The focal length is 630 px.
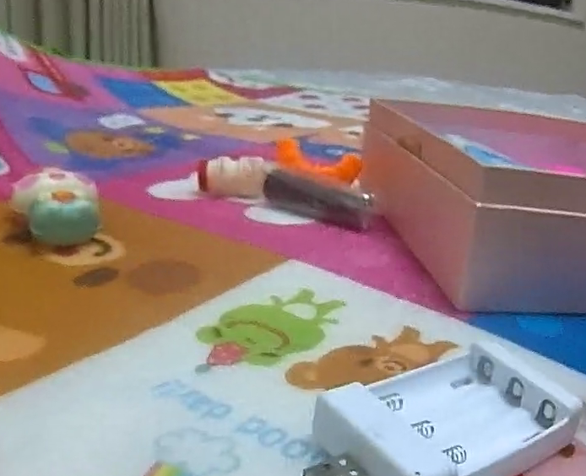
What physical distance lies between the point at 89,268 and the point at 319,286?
4.39 inches

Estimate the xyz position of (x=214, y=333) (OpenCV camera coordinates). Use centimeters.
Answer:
(-3.1, 3.8, 24.5)

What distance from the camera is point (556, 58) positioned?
215.5 cm

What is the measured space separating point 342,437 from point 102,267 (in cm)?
17.3

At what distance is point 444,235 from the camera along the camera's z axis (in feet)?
0.941

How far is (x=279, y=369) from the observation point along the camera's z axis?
0.223 m

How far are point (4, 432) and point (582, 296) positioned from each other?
25.0 centimetres

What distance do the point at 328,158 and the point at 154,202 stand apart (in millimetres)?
185

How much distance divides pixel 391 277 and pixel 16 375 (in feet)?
0.583

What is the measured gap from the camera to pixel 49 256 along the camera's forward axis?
0.307 metres

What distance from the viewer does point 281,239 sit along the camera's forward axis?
1.126 ft

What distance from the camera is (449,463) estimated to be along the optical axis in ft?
0.494

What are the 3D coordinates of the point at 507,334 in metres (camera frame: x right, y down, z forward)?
(0.092, 0.038, 0.256)

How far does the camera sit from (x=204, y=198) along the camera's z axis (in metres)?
0.407

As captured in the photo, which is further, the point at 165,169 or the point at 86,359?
the point at 165,169

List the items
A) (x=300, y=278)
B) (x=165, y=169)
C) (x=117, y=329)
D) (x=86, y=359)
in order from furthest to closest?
(x=165, y=169) > (x=300, y=278) > (x=117, y=329) > (x=86, y=359)

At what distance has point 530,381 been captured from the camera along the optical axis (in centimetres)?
18.6

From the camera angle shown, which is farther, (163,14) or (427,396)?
(163,14)

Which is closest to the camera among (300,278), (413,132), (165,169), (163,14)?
(300,278)

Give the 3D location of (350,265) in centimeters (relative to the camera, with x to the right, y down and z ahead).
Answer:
(2.9, 1.3, 31.3)

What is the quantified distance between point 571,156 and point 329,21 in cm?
176.5

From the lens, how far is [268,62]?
2099 millimetres

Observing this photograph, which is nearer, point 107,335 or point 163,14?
point 107,335
